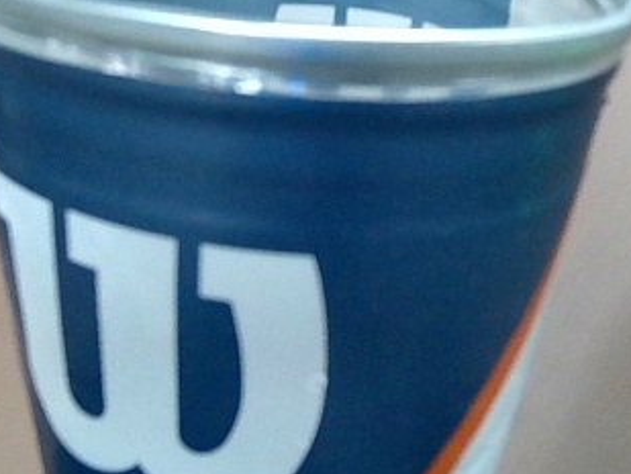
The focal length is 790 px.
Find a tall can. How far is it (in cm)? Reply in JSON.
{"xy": [284, 113], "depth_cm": 6.7}
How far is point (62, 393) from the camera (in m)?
0.087
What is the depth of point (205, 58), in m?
0.065
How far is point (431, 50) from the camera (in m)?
0.066
